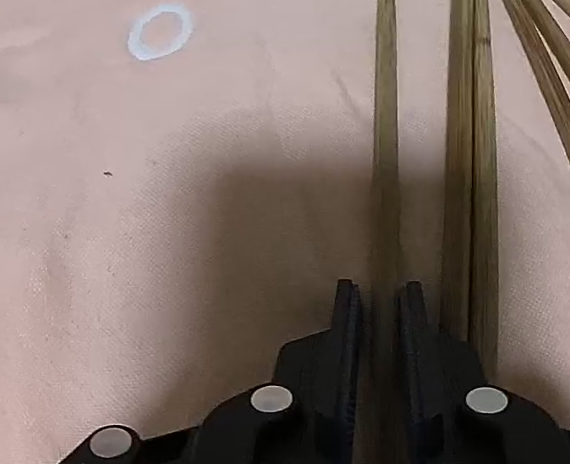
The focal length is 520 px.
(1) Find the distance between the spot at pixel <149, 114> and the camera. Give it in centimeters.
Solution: 16.2 cm
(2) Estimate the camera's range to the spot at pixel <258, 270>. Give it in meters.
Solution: 0.134 m
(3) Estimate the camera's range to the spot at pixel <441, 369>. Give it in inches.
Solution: 3.5 in
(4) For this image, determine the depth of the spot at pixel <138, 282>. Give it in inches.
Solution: 5.3 in
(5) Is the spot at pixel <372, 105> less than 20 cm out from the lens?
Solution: yes
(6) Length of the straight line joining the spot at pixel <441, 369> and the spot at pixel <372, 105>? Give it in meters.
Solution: 0.094 m
